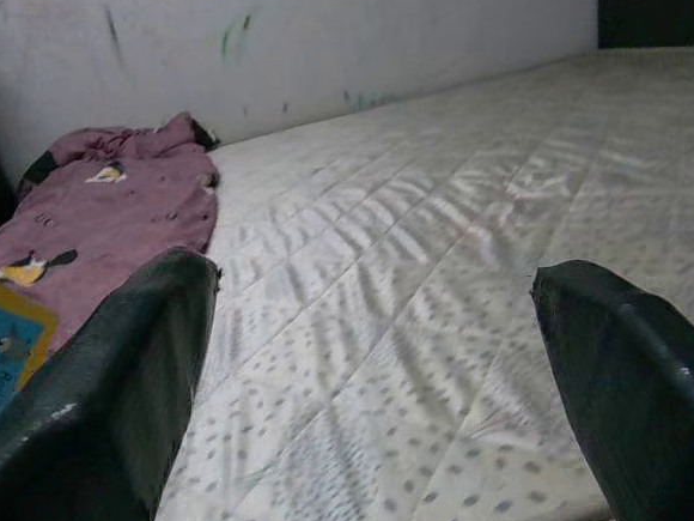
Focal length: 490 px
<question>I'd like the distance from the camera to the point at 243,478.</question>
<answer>0.305 metres</answer>
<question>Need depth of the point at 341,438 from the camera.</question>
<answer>0.318 metres</answer>
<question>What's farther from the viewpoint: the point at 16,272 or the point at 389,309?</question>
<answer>the point at 16,272</answer>
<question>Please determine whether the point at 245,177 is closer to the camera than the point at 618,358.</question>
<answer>no</answer>
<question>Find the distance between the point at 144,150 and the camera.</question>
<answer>1.261 metres</answer>
